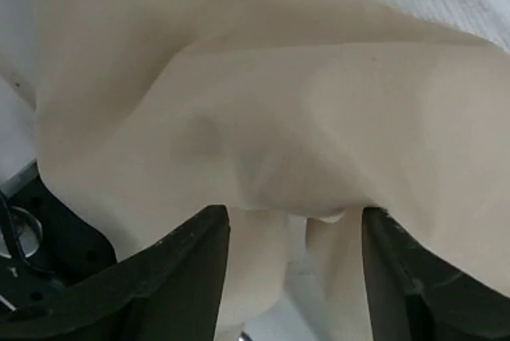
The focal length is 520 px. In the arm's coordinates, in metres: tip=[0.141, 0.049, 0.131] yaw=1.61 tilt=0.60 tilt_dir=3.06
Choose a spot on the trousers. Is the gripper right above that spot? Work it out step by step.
Trousers: at (333, 114)
Where the gripper would land: (296, 166)
Gap right in the picture ≈ 0.015 m
Gap up in the picture ≈ 0.016 m
Picture right, in the arm's axes = (cos(yaw), sin(yaw)) = (cos(1.61), sin(1.61)) = (-0.039, 0.999)
Picture up, in the arm's axes = (-sin(yaw), cos(yaw)) = (-0.999, -0.039)
Move = gap right × picture right + gap up × picture up = 0.015 × (-0.039, 0.999) + 0.016 × (-0.999, -0.039) = (-0.017, 0.014) m
Goal = tip + move = (0.141, 0.049) + (-0.017, 0.014) = (0.124, 0.063) m
Length of the move = √((-0.017)² + 0.014²) = 0.022 m
Lined up (within 0.02 m)? 0.022 ≥ 0.02, so no
